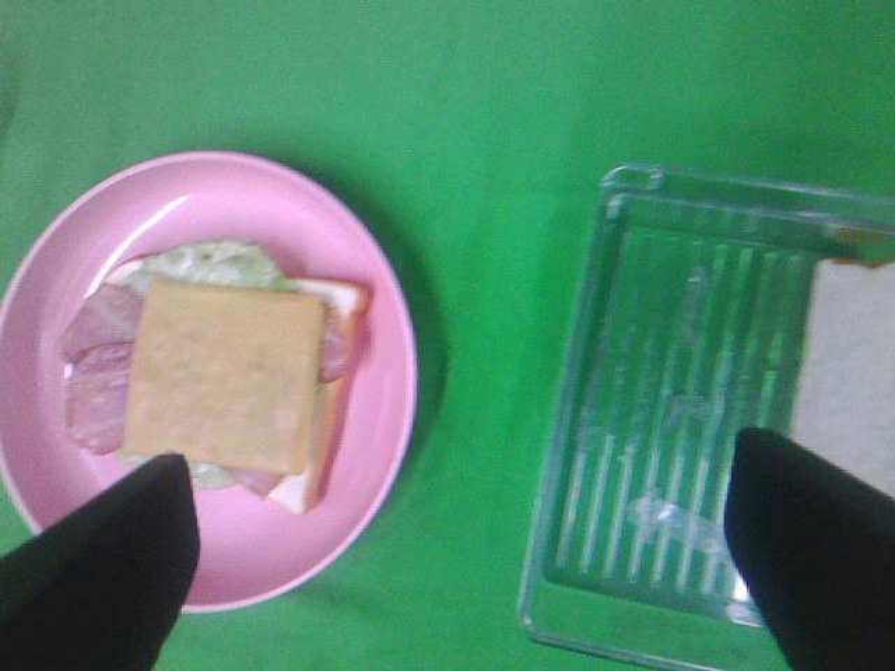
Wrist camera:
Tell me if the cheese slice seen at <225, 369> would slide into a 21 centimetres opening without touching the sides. yep
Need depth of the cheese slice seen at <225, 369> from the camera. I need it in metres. 0.324 metres
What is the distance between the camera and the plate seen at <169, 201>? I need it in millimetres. 351 millimetres
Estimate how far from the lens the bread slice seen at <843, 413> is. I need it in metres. 0.293 metres
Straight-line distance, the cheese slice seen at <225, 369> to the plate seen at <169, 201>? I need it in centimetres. 9.3 centimetres
